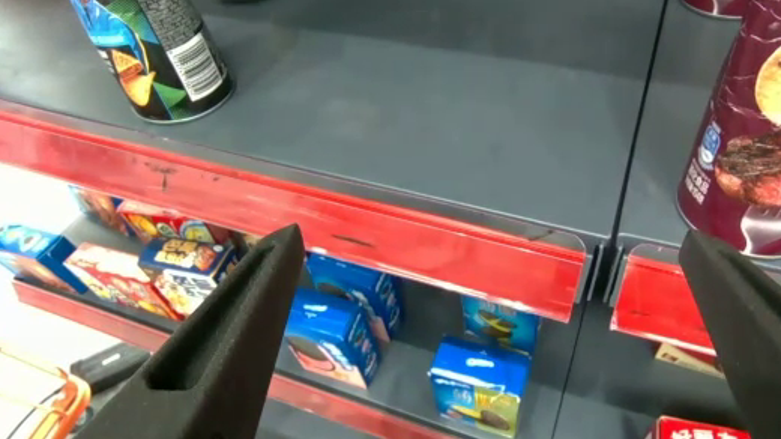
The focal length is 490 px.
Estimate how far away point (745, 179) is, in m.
0.197
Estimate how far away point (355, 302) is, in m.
0.552
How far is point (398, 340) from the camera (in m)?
0.609
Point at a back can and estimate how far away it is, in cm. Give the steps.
Position in the image: (143, 26)
Endpoints: (108, 65), (199, 15)
Size in pixels = √((199 - 108)² + (65 - 15)²) = 104 px
Actual size ≈ 6.1 cm
Distance from the camera = focal length · actual size / size in pixels = 490 · 6.1 / 104 = 28.7 cm
